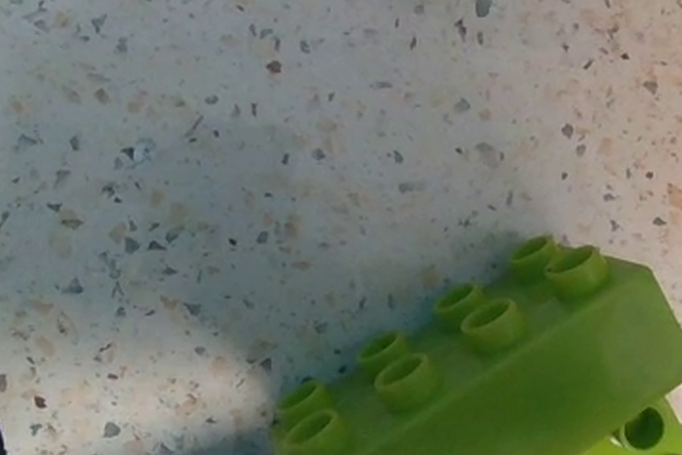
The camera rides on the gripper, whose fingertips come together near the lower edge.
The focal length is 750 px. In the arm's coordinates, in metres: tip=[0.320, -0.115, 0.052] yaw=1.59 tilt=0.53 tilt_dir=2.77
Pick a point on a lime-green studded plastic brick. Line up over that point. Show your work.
Lime-green studded plastic brick: at (455, 413)
Spot straight below the gripper: (328, 403)
Error right in the image ~ 0.017 m
Error up in the image ~ 0.001 m
Image right, in the arm's axes = (cos(yaw), sin(yaw)) = (cos(1.59), sin(1.59)) = (-0.019, 1.000)
Image up, in the arm's axes = (-sin(yaw), cos(yaw)) = (-1.000, -0.019)
Move = error right * image right + error up * image up = 0.017 * (-0.019, 1.000) + 0.001 * (-1.000, -0.019) = (-0.001, 0.017) m
New position = tip + move = (0.320, -0.115) + (-0.001, 0.017) = (0.319, -0.098) m
Length of the move = sqrt((-0.001)**2 + 0.017**2) = 0.017 m
Lined up before the move (within 0.02 m)? 0.017 < 0.02, so yes
